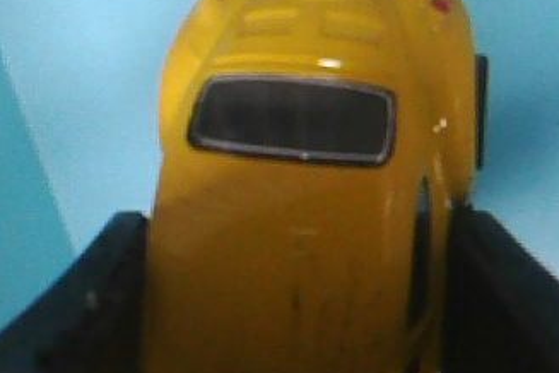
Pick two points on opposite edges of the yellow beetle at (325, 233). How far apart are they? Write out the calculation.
Actual size: about 3.6 cm
Endpoints: (151, 220), (446, 243)
Size in pixels = sqrt((446 - 151)^2 + (243 - 220)^2) = 296 px
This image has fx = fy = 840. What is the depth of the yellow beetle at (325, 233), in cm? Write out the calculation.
Distance = focal length * actual size / size in pixels = 840 * 3.6 / 296 = 10.2 cm
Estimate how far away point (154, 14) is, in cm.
28.6
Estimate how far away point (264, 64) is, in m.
0.100
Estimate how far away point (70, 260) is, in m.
0.273
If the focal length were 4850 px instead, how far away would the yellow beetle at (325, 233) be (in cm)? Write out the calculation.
Distance = focal length * actual size / size in pixels = 4850 * 3.6 / 296 = 59.0 cm
